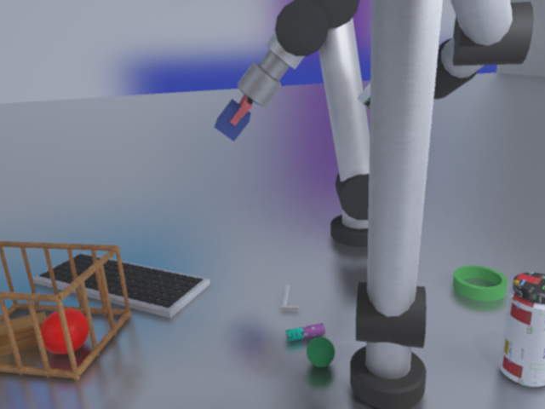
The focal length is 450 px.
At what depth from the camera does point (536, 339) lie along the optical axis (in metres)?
0.586

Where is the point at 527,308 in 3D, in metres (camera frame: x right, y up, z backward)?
(0.329, -0.134, -0.580)

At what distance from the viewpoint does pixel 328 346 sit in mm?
661

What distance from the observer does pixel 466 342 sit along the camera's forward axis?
71.1 centimetres

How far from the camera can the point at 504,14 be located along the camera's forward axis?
536 millimetres

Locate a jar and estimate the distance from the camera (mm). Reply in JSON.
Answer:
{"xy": [532, 328], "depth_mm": 584}

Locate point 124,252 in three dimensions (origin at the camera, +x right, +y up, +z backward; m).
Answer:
(-0.354, -0.115, -1.091)

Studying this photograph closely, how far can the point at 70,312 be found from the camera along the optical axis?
28.80 inches

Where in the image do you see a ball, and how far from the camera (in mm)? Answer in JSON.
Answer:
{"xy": [320, 352], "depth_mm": 655}

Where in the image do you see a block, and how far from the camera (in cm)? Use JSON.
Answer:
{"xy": [2, 339], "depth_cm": 73.2}

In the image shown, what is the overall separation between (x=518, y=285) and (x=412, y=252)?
0.626 feet

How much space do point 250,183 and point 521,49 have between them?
1088 mm

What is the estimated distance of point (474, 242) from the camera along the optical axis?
3.455 feet

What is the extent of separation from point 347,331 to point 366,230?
35.5cm

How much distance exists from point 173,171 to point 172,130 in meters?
0.945

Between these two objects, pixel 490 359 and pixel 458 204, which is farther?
pixel 458 204

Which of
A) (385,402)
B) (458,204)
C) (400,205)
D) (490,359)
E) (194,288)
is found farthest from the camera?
(458,204)

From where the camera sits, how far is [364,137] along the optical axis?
100.9 cm

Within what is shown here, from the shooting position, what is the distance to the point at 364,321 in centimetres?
56.7

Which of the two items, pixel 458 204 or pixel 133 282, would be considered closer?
pixel 133 282
